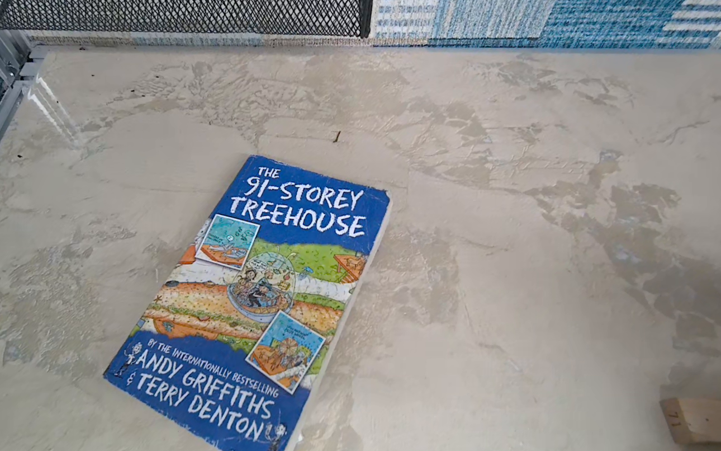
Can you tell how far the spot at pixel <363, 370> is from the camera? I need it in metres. 0.26
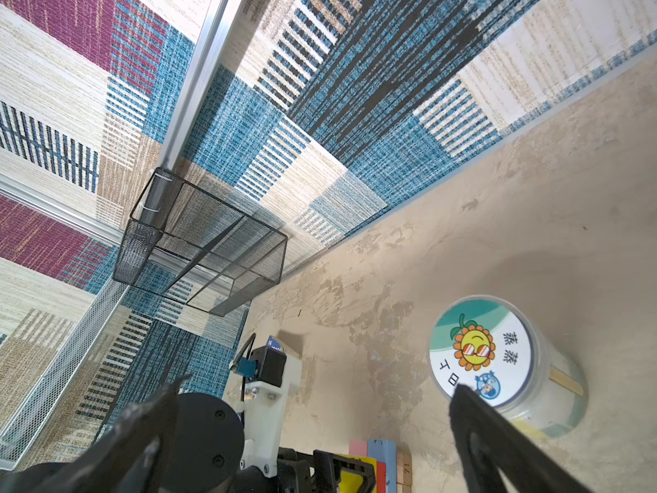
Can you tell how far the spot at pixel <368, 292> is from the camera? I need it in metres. 0.48
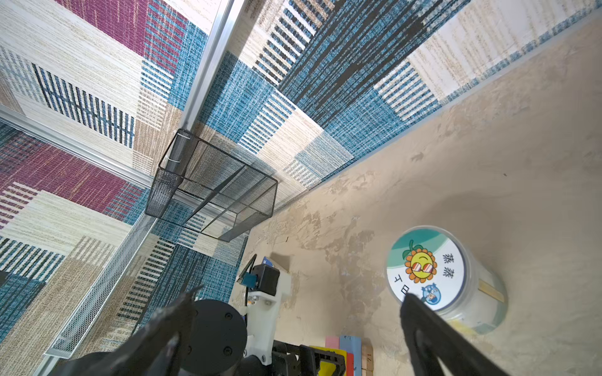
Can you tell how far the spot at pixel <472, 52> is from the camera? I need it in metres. 0.35
